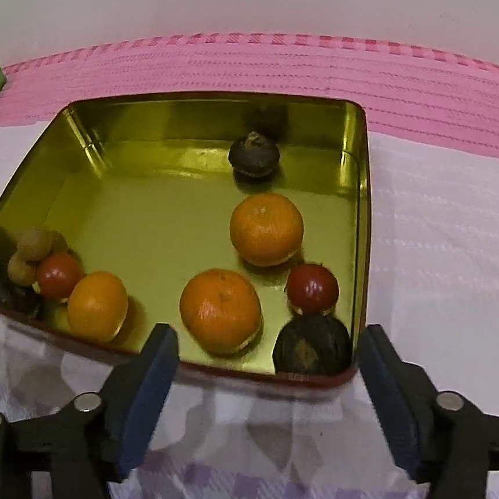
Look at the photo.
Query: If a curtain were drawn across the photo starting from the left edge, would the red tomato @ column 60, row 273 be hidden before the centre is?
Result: yes
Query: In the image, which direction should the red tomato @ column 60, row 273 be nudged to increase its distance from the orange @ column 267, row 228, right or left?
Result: left
